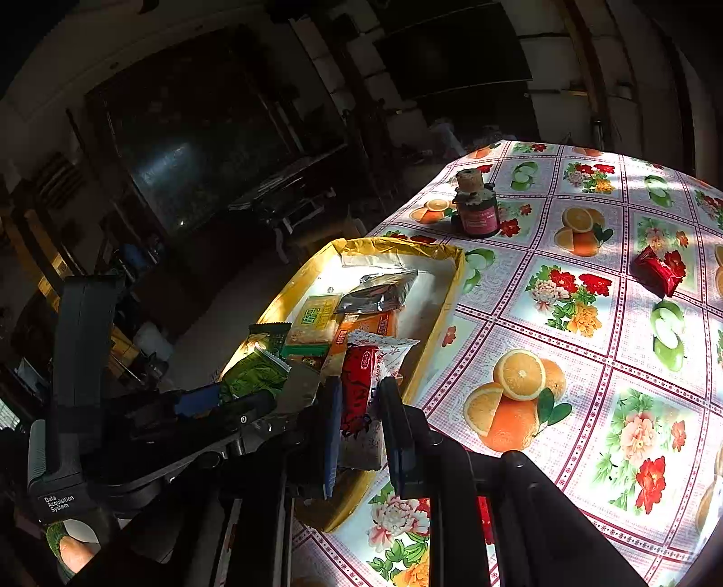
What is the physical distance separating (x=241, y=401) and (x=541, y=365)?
0.23 metres

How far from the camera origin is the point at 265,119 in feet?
8.70

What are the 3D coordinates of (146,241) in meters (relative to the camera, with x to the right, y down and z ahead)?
(-2.095, -0.693, 2.104)

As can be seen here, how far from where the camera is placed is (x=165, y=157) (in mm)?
2051

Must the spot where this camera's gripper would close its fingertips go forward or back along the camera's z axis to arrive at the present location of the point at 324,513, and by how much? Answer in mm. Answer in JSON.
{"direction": "forward", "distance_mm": 22}

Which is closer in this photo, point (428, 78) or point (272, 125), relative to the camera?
point (428, 78)

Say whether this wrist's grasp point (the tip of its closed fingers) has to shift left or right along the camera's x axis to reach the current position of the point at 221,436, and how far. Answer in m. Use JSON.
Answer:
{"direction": "left", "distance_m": 0.066}

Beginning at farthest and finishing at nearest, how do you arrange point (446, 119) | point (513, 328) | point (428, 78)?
point (446, 119)
point (428, 78)
point (513, 328)

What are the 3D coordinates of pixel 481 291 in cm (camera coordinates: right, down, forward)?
(13.5, -2.1, 27.9)

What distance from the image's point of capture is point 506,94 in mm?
1476

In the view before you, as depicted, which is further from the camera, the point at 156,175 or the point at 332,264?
the point at 156,175

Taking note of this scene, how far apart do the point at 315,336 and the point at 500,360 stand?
174mm

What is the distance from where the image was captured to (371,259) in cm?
37.0

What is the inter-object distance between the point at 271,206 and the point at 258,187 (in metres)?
0.55

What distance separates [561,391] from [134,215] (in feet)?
10.25

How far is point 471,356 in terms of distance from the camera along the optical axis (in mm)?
232

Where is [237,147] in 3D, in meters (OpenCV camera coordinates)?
(-1.372, -1.890, 2.571)

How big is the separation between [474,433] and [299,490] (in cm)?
16.1

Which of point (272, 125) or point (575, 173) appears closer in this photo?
point (575, 173)

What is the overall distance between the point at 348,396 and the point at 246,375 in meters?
0.12

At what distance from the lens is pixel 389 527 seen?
15.1 cm

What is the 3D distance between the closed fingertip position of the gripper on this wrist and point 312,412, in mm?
38

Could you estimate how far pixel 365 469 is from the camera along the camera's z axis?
11.0 cm

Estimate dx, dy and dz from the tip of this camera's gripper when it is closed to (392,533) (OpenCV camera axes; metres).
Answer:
(0.024, 0.119, 0.018)

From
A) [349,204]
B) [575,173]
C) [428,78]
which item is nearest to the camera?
[575,173]

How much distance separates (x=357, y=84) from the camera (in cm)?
218.1

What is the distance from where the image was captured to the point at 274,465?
65mm
